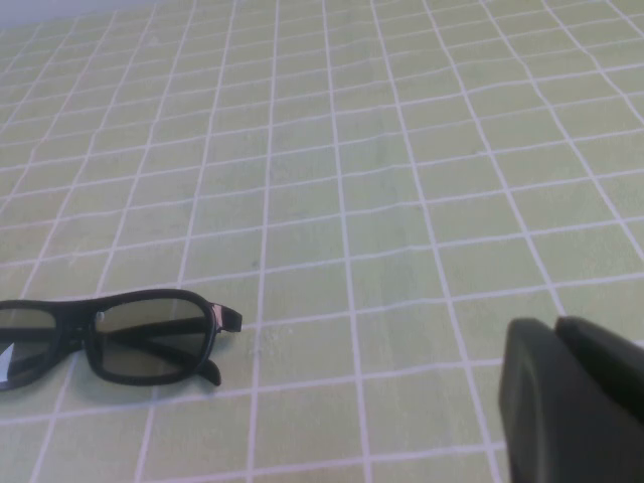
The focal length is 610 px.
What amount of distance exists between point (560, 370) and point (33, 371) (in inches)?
11.29

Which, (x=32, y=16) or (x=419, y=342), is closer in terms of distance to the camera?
(x=419, y=342)

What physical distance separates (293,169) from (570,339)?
1.071ft

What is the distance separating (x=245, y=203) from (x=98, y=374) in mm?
147

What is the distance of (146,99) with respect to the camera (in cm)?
53.5

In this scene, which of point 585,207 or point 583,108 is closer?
point 585,207

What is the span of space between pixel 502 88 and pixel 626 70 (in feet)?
0.28

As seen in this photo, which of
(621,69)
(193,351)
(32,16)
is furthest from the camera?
(32,16)

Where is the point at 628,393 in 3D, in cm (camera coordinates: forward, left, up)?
(8.9, -4.5, -2.0)

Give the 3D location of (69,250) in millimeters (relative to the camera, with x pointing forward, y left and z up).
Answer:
(389, 158, 3)

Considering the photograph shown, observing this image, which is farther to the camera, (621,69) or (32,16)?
(32,16)

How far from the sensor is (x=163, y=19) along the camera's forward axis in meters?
0.67

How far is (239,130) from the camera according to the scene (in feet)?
1.54

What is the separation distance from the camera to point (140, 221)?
40.0cm

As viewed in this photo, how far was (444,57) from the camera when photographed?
500mm

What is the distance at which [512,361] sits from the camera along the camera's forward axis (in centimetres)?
11.5

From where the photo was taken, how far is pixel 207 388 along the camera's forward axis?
0.29 meters

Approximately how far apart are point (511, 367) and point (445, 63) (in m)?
0.42

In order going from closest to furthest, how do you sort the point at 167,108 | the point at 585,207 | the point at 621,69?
the point at 585,207
the point at 621,69
the point at 167,108

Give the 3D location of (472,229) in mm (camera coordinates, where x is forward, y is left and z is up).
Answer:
(341, -85, 14)

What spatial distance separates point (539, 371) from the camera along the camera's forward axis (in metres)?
0.10

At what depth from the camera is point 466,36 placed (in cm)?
52.2

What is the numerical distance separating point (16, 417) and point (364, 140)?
0.893 ft
